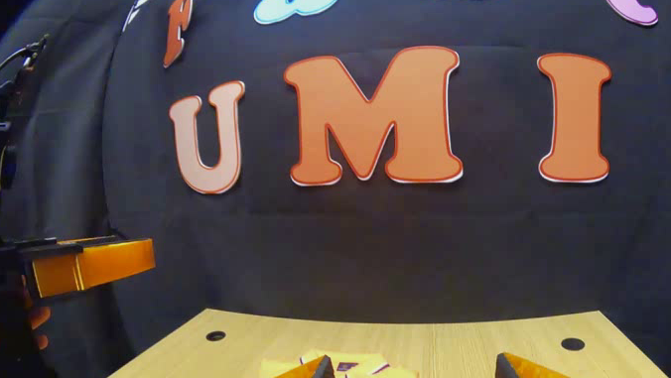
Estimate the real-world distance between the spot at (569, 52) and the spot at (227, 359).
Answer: ~95.4 centimeters
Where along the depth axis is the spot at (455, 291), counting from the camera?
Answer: ~60.1 centimeters
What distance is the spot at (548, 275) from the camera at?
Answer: ~52.5 centimeters
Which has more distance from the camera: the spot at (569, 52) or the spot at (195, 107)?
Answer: the spot at (195, 107)
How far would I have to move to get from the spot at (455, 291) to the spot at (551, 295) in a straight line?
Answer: ~22.0 centimeters
